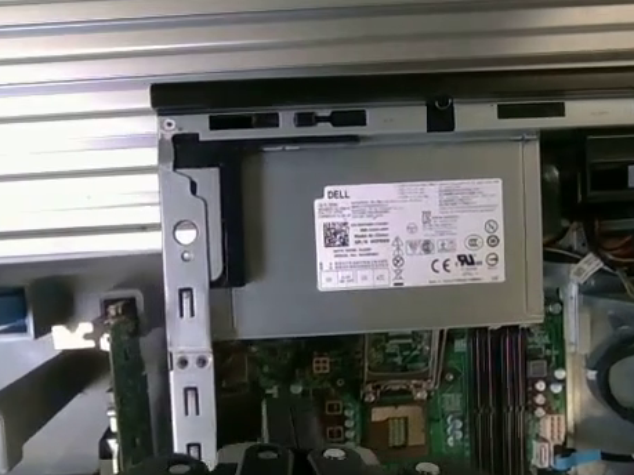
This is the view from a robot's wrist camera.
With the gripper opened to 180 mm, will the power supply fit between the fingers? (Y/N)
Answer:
Y.
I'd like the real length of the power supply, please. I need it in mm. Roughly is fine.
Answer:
Around 121 mm, longest side.
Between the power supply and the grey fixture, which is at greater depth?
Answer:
I'd go with the grey fixture.
